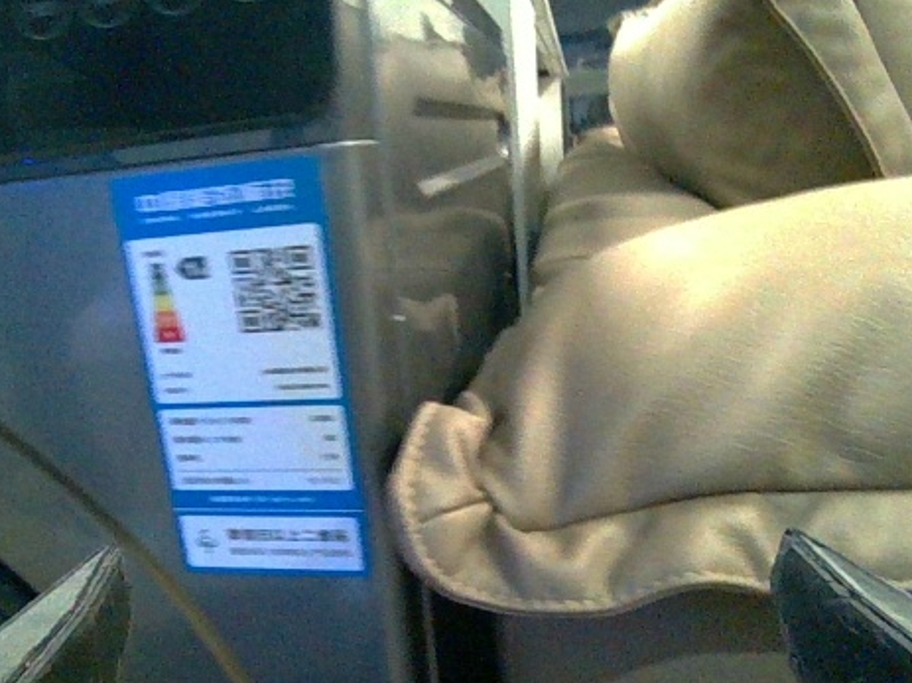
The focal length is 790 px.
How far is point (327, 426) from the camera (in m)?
0.243
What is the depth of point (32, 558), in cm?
29.1
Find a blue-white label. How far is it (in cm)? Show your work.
Pixel: (251, 363)
Endpoints: (214, 167), (272, 571)
Size in pixels = sqrt((272 - 214)**2 + (571 - 167)**2) = 408 px
Physical size ~ 13.2 cm
Distance from the camera = focal length * physical size / size in pixels = 790 * 13.2 / 408 = 25.6 cm
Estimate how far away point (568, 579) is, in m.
0.220
